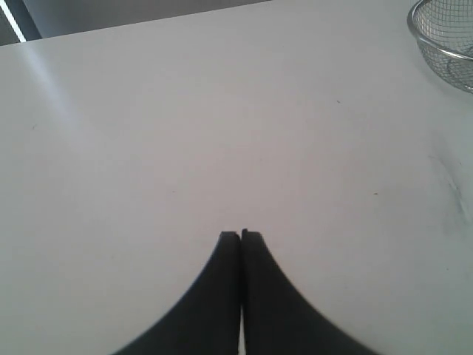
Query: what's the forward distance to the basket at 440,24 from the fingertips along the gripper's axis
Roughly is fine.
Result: About 35 cm.
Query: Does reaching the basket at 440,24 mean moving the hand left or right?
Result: Right.
